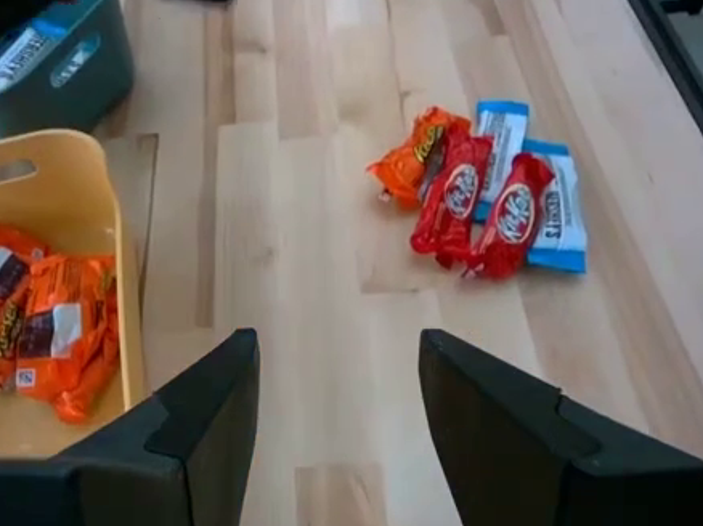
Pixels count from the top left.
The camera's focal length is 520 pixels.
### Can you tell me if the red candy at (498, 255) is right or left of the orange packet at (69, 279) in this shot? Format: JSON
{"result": "right"}

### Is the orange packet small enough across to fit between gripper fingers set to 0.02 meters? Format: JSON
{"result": false}

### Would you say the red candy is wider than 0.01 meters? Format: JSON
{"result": true}

